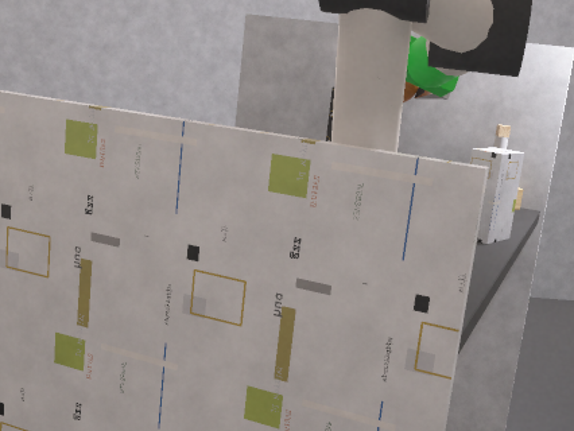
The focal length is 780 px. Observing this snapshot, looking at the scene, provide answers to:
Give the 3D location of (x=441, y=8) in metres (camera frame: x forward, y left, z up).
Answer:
(0.798, -0.158, 0.211)

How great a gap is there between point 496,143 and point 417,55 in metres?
0.803

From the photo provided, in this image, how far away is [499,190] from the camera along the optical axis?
1.371 metres

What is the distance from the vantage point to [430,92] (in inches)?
42.78

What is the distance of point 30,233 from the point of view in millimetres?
997

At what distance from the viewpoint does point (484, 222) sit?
1.381 meters

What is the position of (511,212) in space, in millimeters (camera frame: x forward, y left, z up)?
(1431, -413, 6)

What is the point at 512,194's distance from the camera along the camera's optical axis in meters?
1.419

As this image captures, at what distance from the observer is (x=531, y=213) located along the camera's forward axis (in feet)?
5.762

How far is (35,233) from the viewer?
3.261 feet

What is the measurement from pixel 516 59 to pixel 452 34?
3.49 inches

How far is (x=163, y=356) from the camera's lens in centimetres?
94.6

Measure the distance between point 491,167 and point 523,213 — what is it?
425 millimetres

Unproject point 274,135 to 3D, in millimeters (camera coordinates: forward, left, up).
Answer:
(848, 13, 87)

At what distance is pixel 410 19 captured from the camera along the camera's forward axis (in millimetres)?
763

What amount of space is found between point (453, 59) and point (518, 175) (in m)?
0.585
